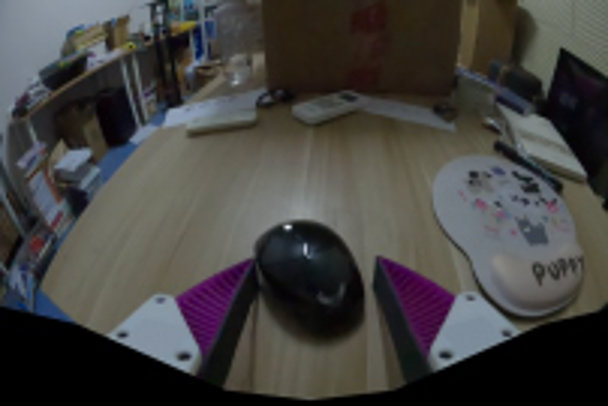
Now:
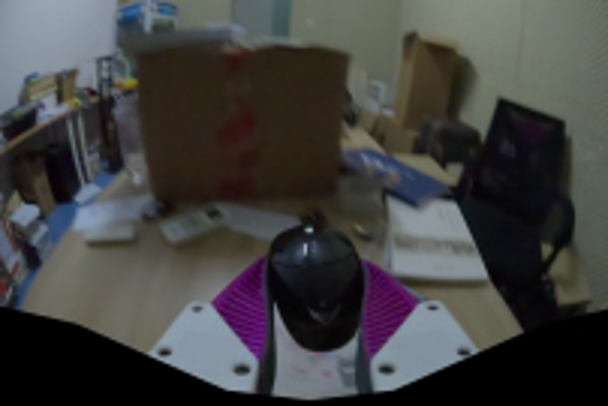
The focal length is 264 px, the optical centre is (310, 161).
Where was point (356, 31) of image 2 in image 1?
out of view
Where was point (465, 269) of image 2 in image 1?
[572, 165]
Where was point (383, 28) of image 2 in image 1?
out of view
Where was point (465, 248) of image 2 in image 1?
[567, 151]
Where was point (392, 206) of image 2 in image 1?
[504, 110]
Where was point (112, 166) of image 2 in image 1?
[171, 106]
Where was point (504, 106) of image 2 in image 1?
[566, 57]
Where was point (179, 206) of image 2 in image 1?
[299, 96]
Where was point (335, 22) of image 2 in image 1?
out of view
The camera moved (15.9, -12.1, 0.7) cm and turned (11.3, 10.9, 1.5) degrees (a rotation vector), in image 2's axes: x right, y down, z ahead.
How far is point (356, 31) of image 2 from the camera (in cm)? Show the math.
Match in image 1: out of view, so can't triangulate
Estimated depth ~ 356.7 cm
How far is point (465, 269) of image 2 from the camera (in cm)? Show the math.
Match in image 1: (572, 165)
Lens distortion: too large to triangulate
Estimated depth ~ 35.7 cm
